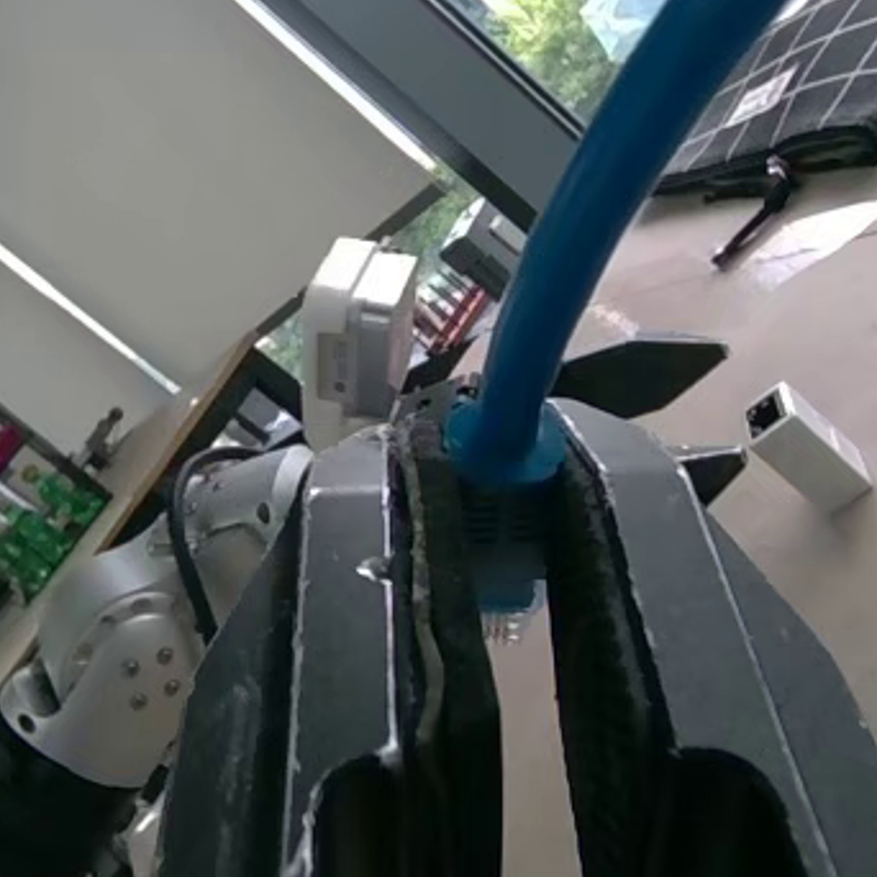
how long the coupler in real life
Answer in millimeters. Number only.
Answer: 43
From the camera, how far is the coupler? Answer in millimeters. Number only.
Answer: 306
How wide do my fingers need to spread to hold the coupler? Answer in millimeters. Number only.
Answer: 23
